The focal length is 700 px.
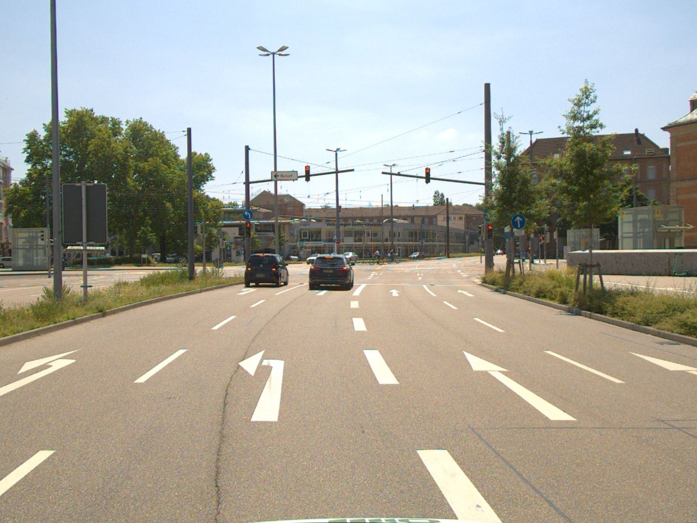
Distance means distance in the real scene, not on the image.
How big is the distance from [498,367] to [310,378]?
2.77 metres

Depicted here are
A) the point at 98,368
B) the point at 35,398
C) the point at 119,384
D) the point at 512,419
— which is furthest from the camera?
the point at 98,368

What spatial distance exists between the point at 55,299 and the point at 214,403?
11.5 meters

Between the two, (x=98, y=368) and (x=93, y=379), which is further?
(x=98, y=368)

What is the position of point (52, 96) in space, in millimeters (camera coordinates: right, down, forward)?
(-7341, -3895, 17409)

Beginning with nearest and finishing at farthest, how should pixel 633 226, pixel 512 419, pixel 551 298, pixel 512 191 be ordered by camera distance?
pixel 512 419, pixel 551 298, pixel 512 191, pixel 633 226

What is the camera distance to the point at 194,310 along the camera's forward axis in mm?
18804

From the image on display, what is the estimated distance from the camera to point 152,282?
93.0 ft

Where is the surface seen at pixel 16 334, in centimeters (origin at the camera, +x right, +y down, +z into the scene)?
(-596, 125, 1261)

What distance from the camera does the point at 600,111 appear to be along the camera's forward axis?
2086 cm

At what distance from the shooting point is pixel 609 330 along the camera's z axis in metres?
14.9

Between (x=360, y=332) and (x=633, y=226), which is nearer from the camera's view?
(x=360, y=332)

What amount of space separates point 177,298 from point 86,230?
4531 mm

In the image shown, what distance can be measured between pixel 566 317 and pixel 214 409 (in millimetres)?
12685

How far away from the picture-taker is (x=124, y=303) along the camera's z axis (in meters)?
18.9

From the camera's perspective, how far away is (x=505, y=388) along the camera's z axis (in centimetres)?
841

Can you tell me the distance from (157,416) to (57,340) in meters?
6.81

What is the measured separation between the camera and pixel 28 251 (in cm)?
7298

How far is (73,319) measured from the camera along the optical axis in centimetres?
1504

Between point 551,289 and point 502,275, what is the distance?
11.8 metres

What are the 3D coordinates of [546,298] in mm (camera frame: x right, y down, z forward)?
(6425, 1152, 22804)

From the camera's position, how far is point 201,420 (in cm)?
662

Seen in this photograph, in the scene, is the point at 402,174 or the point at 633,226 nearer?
the point at 402,174
